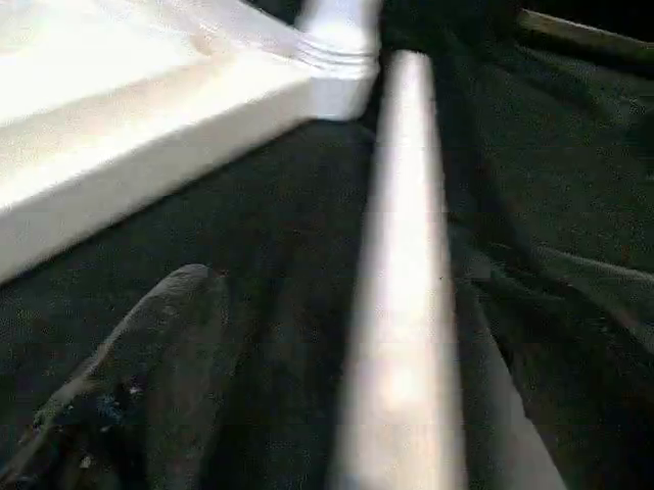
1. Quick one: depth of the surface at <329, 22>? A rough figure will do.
About 0.26m.
